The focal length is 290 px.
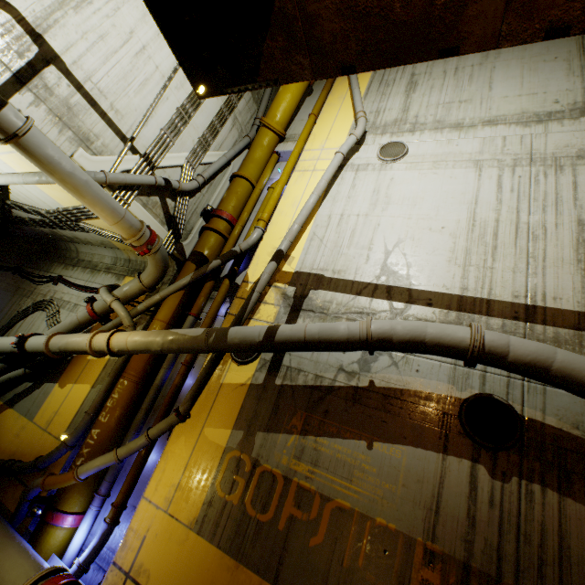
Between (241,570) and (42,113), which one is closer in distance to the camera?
(241,570)

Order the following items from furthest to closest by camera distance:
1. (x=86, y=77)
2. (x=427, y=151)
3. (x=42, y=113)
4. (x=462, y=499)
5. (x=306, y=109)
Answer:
(x=306, y=109), (x=427, y=151), (x=86, y=77), (x=42, y=113), (x=462, y=499)

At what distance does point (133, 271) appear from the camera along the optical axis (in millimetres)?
9273

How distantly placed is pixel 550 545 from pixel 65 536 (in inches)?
330

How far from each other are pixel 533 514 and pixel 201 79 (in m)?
7.71

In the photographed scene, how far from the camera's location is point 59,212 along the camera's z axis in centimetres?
797

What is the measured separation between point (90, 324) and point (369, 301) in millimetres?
7486

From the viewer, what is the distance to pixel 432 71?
367 inches

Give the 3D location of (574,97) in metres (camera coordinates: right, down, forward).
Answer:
(6.82, -4.72, 7.07)

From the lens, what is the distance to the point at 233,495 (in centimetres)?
524

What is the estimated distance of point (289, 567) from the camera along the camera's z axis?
14.8 feet

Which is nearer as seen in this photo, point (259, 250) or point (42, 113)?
point (42, 113)

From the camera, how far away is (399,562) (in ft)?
13.6

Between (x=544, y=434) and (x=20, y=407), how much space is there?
38.7ft

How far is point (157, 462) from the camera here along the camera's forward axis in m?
5.98

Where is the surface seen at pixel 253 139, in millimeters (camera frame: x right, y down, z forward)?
(-1435, -5656, 10805)

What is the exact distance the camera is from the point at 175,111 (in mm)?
7613

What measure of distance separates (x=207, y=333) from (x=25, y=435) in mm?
6201

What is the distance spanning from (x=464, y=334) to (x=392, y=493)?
8.87 feet

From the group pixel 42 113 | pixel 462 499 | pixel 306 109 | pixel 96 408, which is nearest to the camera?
pixel 462 499

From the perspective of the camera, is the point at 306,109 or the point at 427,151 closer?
the point at 427,151

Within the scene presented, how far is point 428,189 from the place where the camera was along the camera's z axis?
714 centimetres

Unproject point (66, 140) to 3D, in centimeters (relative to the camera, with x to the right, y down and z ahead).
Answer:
(-440, -296, 569)
